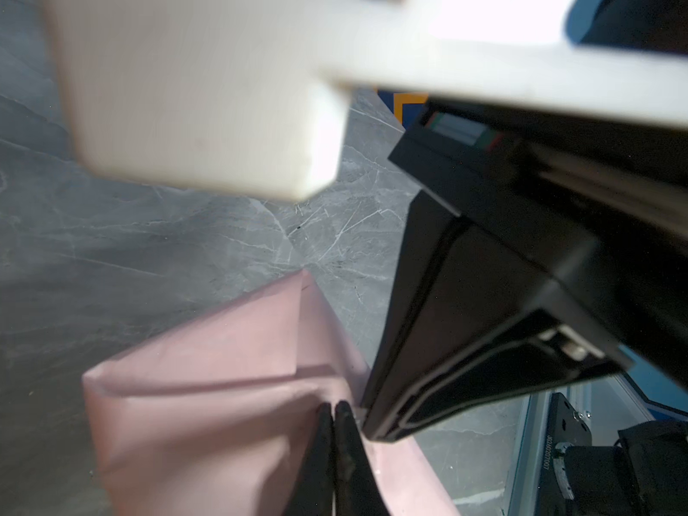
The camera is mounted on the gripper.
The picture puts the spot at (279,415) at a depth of 9.2cm.
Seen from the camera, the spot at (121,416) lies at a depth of 7.5cm.
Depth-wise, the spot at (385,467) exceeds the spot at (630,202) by 5.4cm.
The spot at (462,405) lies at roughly 10.1cm from the camera.
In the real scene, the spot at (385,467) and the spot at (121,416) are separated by 8.5cm, point to point.
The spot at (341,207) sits 35.7cm from the camera.
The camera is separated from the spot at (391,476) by 10.5cm.
